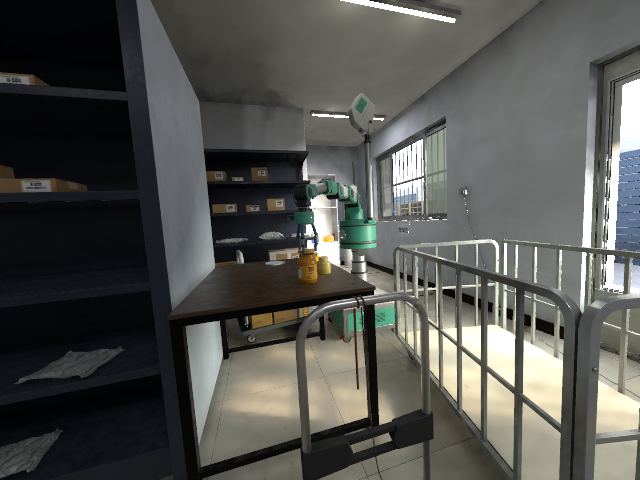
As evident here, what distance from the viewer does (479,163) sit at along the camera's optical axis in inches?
95.50

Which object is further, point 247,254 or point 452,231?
point 247,254

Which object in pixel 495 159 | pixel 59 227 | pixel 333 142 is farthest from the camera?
pixel 333 142

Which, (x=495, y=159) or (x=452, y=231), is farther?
(x=452, y=231)

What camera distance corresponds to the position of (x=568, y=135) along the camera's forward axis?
172.9cm

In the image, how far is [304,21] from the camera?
1.885m

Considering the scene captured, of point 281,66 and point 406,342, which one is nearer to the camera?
point 406,342

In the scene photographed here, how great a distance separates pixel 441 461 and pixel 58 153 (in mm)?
2334

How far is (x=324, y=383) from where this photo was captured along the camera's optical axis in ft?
4.934

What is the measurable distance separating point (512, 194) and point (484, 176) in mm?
352

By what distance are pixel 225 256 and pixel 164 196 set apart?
2354mm

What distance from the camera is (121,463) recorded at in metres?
0.924

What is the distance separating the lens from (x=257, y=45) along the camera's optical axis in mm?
2109

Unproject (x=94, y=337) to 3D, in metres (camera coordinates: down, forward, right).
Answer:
(0.523, 1.230, -1.209)

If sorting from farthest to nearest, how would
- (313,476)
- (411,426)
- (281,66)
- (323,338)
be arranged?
1. (281,66)
2. (323,338)
3. (411,426)
4. (313,476)

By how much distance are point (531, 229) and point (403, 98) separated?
2.341 meters

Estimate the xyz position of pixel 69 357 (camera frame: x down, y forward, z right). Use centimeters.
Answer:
(51.0, 99.5, -108.6)

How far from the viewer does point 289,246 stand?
3384 mm

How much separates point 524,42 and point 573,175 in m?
1.232

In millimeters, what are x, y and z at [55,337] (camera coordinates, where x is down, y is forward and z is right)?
(518, 1219, -1406)

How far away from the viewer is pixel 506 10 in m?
1.890

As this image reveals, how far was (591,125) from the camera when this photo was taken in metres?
1.640

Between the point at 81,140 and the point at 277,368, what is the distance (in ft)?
5.910
